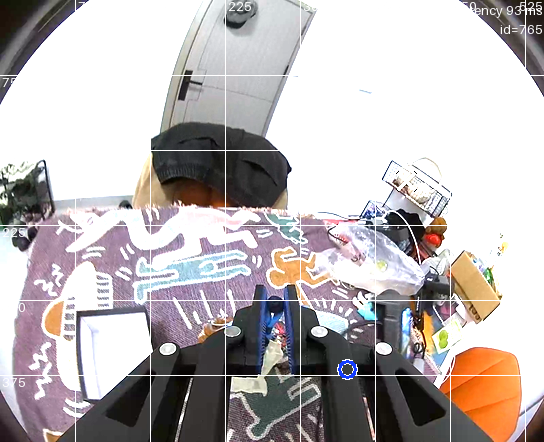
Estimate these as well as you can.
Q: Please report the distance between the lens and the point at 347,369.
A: ~55 mm
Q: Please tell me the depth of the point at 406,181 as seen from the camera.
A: ~672 mm
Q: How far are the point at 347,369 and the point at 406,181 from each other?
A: ~828 mm
